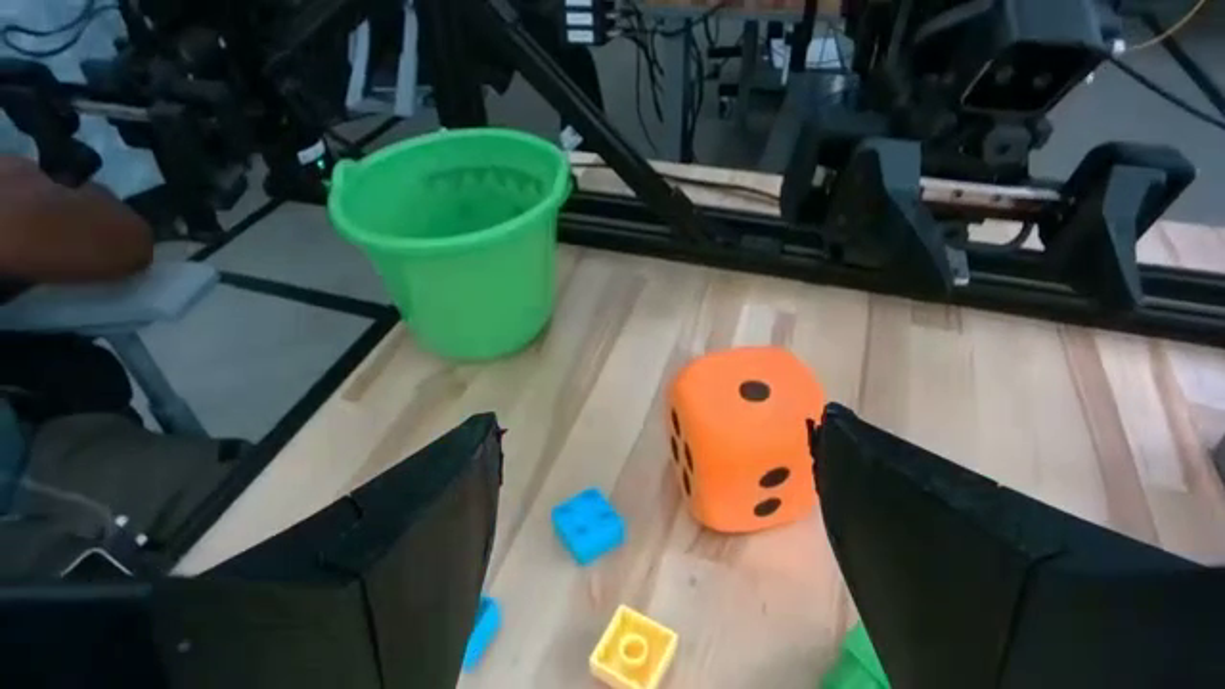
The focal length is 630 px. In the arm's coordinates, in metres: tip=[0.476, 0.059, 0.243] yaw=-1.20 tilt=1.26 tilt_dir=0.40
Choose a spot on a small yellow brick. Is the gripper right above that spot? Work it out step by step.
Small yellow brick: at (636, 649)
Going straight down, the gripper lands: below the picture
Gap right in the picture ≈ -0.016 m
Gap up in the picture ≈ 0.069 m
Picture right, in the arm's axes = (cos(yaw), sin(yaw)) = (cos(-1.20), sin(-1.20)) = (0.362, -0.932)
Picture up, in the arm's axes = (-sin(yaw), cos(yaw)) = (0.932, 0.362)
Move = gap right × picture right + gap up × picture up = -0.016 × (0.362, -0.932) + 0.069 × (0.932, 0.362) = (0.059, 0.040) m
Goal = tip + move = (0.476, 0.059) + (0.059, 0.040) = (0.535, 0.099) m
Length of the move = √(0.059² + 0.040²) = 0.071 m
Lined up (within 0.02 m)? 0.071 ≥ 0.02, so no
